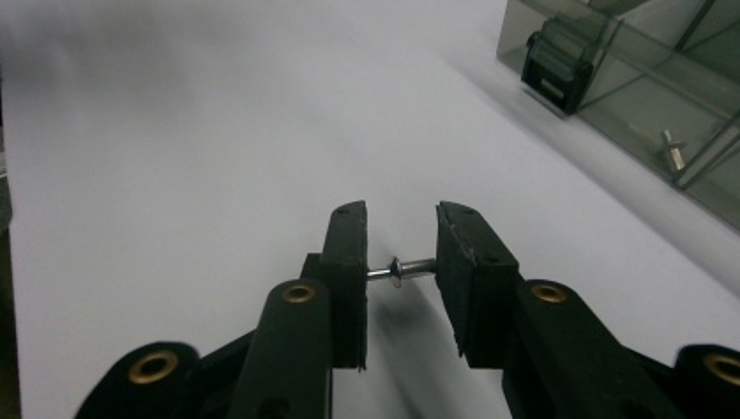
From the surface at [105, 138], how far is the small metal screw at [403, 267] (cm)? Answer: 15 cm
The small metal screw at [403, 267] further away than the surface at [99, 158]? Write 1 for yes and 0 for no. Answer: 0
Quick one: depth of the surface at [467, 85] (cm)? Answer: 18 cm
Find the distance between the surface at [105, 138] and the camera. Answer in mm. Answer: 166 mm
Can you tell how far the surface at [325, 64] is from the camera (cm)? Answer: 19 cm
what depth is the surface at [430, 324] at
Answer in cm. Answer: 11 cm
